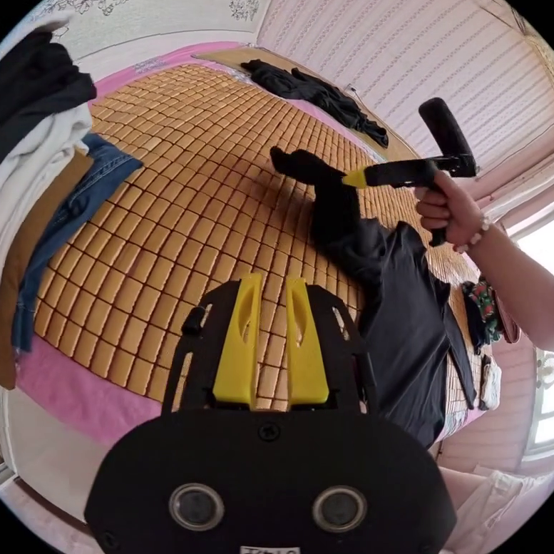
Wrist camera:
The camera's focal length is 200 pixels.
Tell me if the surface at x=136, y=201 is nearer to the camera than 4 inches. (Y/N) N.
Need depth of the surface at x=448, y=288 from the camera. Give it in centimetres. Looks like 61.7 centimetres.
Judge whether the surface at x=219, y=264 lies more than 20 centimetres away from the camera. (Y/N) Y.
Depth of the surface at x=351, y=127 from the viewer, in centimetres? 77.4 centimetres, roughly.
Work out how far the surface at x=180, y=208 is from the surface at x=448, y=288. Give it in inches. The distance is about 35.7 inches.
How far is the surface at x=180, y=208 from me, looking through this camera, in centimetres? It's about 30.0 centimetres away.
